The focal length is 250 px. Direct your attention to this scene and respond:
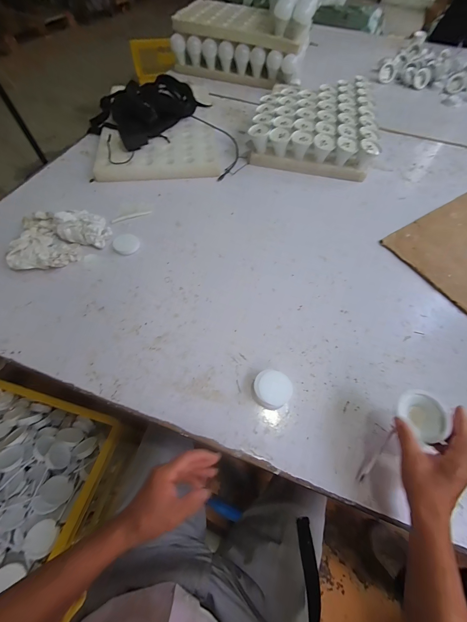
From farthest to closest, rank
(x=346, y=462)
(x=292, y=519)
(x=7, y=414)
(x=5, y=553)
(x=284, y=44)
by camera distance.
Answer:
1. (x=284, y=44)
2. (x=7, y=414)
3. (x=5, y=553)
4. (x=292, y=519)
5. (x=346, y=462)

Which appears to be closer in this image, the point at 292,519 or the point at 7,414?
the point at 292,519

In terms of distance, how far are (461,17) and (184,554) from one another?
2622 millimetres

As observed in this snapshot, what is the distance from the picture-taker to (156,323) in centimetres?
52.9

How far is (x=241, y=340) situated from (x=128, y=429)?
66.0 centimetres

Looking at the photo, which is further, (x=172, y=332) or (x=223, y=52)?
(x=223, y=52)

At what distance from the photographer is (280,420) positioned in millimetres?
443

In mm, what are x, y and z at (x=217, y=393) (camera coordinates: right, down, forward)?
(-29, 153, 464)

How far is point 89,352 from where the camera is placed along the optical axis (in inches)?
19.46

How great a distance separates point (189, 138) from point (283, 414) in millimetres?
865

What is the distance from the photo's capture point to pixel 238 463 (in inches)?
39.91

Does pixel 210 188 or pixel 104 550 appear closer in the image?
pixel 104 550

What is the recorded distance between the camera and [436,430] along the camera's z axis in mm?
365

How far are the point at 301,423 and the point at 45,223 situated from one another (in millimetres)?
729

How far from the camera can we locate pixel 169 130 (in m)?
0.837

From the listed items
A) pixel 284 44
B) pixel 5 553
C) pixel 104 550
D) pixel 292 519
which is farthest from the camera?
pixel 284 44

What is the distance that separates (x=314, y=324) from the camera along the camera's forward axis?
1.775 ft

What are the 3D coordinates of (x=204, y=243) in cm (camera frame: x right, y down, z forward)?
(-7.5, -17.3, 64.5)

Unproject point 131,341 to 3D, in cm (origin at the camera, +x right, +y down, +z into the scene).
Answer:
(-20.5, 6.1, 50.5)

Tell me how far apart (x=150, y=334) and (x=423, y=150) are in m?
1.126

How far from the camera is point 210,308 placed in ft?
1.807

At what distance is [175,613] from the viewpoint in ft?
0.945

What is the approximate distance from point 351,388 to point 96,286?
0.580 m
